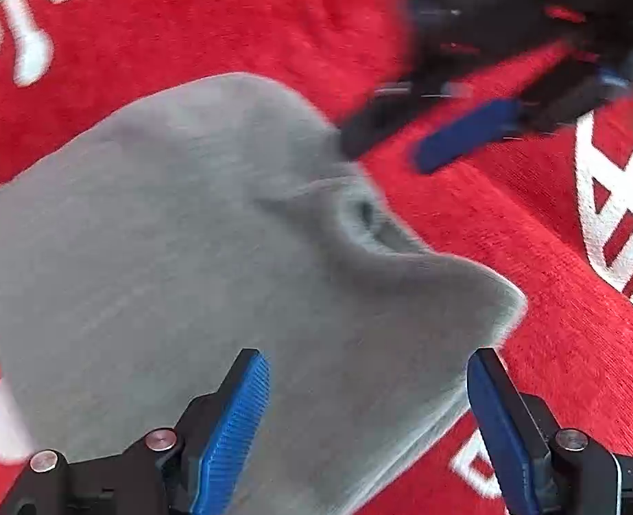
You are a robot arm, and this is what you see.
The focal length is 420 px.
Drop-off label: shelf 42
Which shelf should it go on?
It should go on shelf 42.
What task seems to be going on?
The robot seems to be handling or folding a grey cloth.
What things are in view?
Grey cloth, red fabric with white markings, two grippers
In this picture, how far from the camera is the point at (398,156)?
26.4 cm from the camera.
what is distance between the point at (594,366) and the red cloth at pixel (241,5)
They're about 36.7 cm apart.
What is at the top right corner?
A black gripper with a blue pad
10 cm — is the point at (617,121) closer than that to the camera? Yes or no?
no
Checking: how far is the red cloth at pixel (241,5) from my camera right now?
About 29.9 cm.
